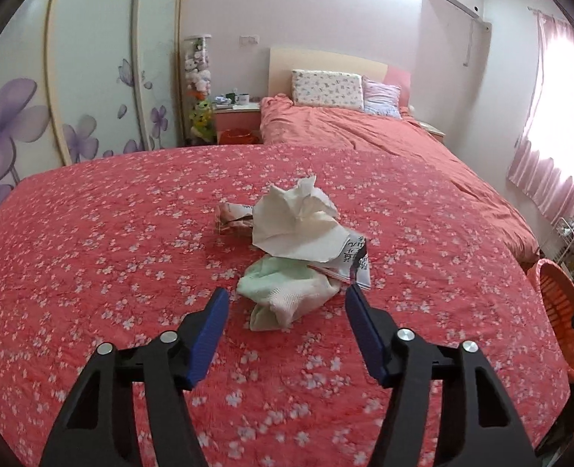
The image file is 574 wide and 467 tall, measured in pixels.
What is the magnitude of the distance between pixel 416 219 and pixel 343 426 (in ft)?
0.884

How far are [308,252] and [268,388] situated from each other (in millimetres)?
107

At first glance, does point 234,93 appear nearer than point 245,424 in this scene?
No

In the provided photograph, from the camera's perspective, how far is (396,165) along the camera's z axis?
420mm

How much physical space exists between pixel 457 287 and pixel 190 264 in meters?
0.281

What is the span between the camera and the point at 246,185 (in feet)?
1.043

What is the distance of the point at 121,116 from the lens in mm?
1031

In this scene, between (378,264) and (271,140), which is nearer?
(378,264)

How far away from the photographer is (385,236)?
0.846 feet

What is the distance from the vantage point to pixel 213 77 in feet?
6.029

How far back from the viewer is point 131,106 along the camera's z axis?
1114 mm

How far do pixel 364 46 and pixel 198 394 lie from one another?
2681mm

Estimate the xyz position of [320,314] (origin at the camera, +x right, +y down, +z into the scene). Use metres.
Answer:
(0.027, 0.066, 0.181)

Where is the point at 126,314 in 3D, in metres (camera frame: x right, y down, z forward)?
(-0.138, 0.070, 0.159)

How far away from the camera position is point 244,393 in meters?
0.129

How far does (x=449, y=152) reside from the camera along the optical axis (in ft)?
4.718

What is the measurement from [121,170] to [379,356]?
18.47 inches

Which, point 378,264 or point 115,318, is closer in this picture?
point 115,318

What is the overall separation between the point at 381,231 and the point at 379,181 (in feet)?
0.439

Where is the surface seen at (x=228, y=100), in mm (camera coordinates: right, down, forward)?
(-527, -1194, 1824)

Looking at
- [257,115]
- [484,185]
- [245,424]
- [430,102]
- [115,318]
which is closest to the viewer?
[245,424]

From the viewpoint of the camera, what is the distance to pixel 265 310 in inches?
6.13

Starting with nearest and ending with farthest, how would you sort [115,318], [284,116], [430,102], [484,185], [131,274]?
[115,318]
[131,274]
[484,185]
[284,116]
[430,102]
